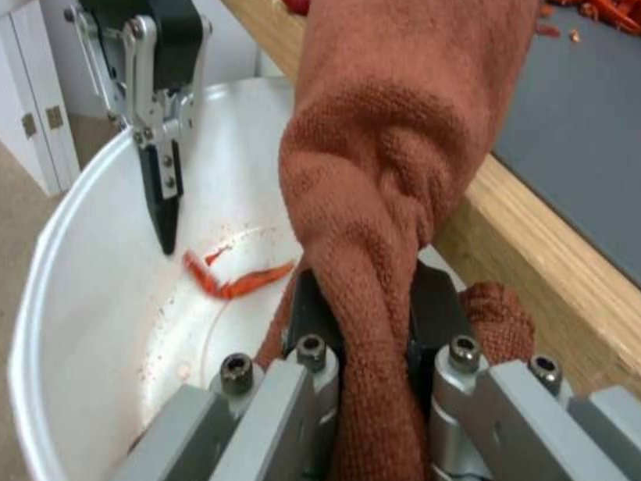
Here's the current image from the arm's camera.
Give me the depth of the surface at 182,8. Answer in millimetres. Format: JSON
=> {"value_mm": 213}
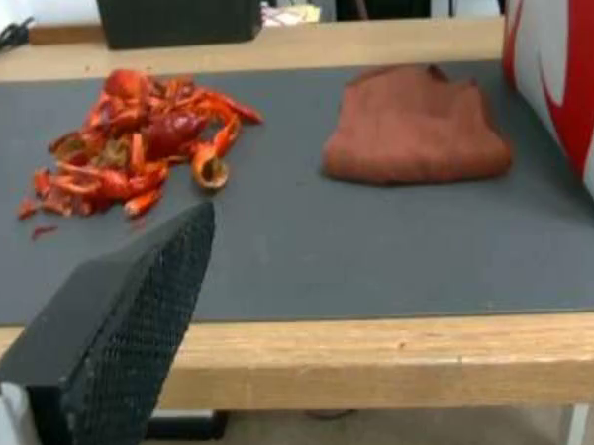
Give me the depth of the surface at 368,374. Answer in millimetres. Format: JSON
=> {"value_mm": 277}
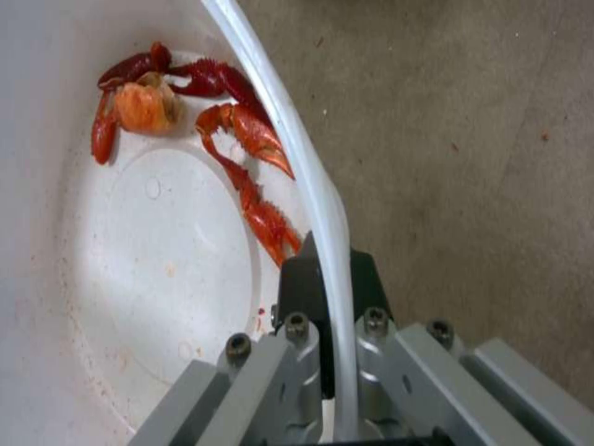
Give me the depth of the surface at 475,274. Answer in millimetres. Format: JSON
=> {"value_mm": 643}
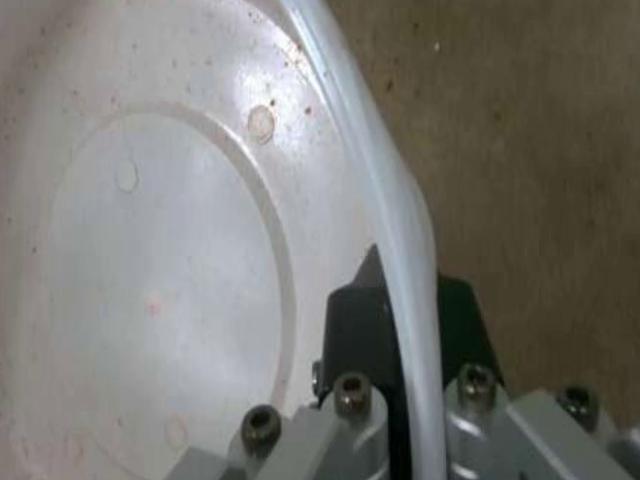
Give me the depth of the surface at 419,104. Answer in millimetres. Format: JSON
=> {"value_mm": 725}
